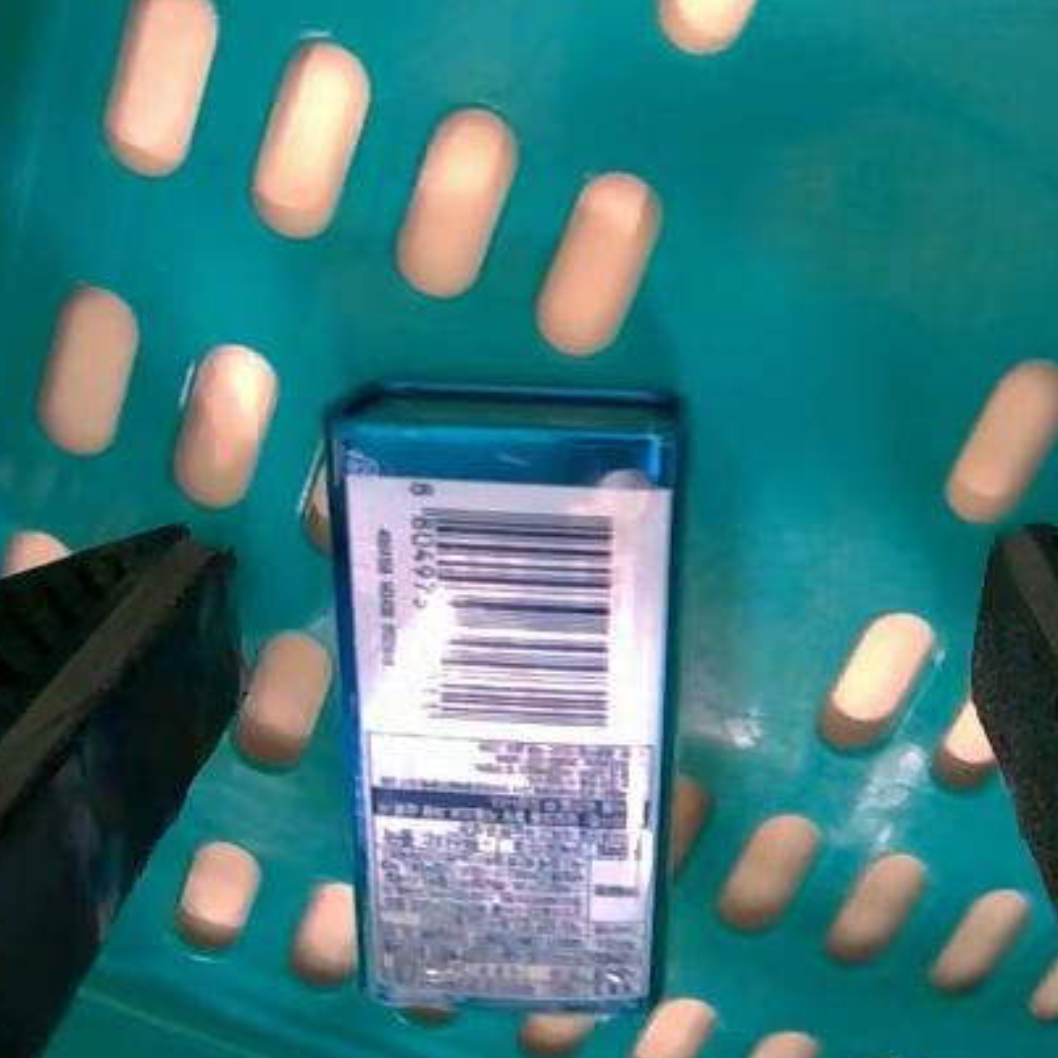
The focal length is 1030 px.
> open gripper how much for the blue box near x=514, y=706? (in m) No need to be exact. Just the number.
0.04
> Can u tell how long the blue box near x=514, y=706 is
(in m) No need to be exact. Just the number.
0.08
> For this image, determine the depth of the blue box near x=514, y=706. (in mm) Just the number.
119
